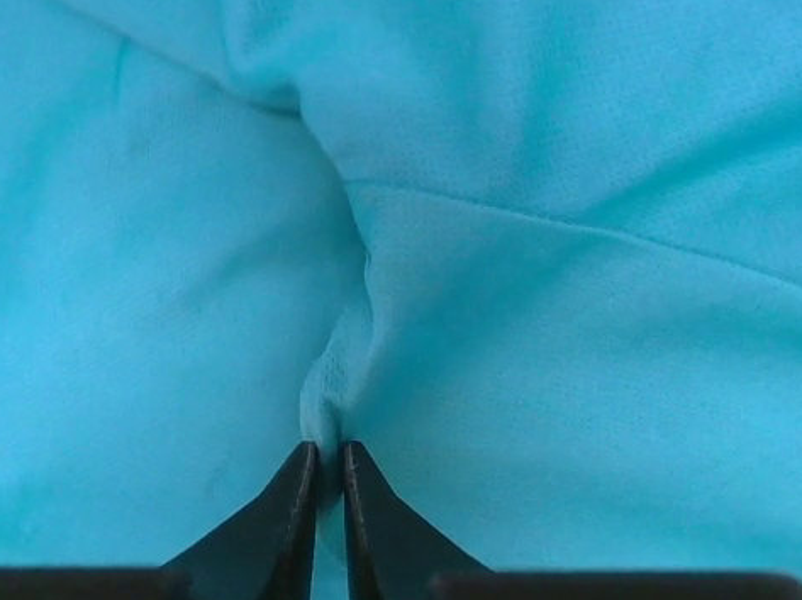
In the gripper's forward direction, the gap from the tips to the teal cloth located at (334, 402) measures 0.02 m.
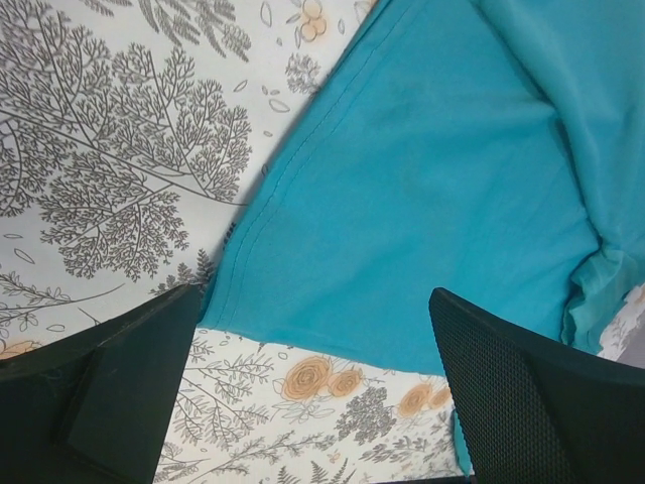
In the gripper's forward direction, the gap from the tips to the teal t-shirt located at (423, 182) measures 0.11 m.
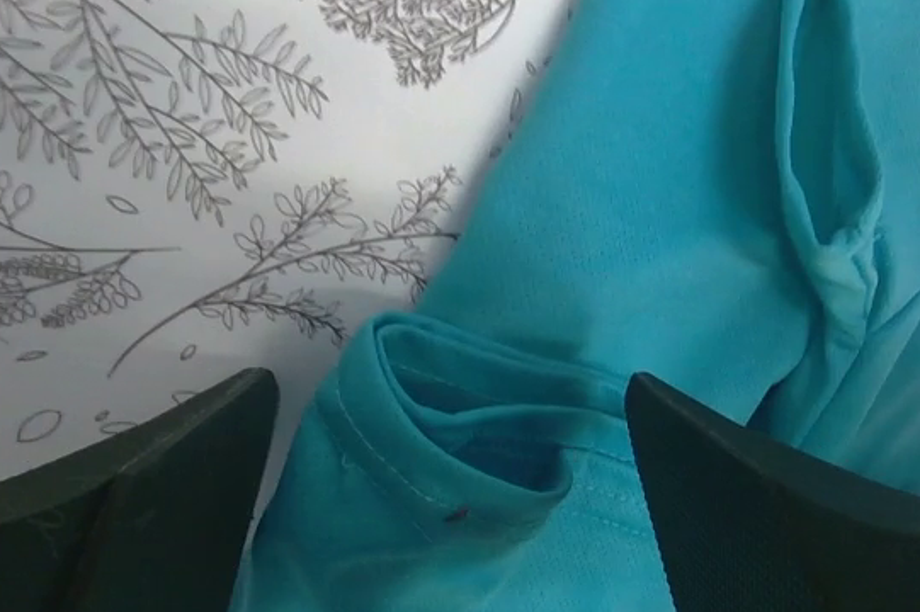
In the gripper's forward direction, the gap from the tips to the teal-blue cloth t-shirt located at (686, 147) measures 0.05 m.
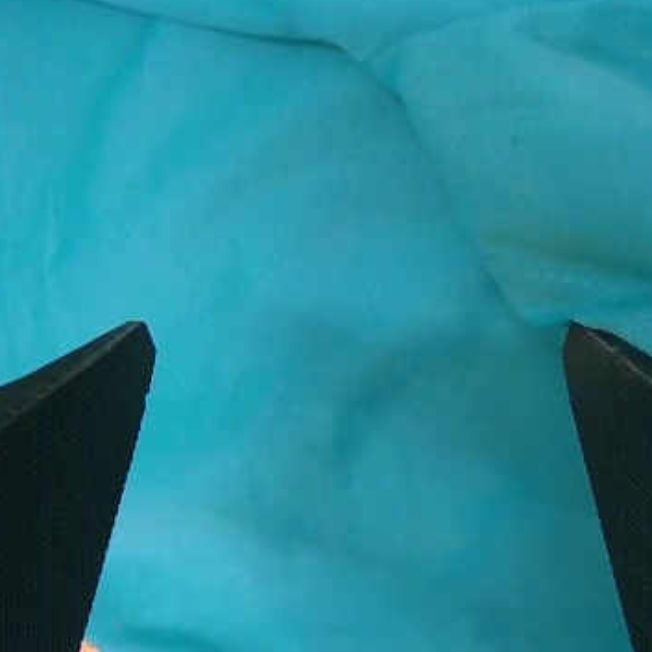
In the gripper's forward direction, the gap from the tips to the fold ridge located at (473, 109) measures 0.04 m.
